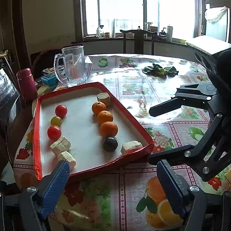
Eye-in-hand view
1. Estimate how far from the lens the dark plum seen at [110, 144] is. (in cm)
23.9 centimetres
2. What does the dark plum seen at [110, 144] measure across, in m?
0.028 metres
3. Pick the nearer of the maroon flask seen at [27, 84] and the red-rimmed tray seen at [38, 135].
the red-rimmed tray
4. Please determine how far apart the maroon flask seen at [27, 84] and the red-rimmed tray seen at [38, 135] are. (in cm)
31.4 centimetres
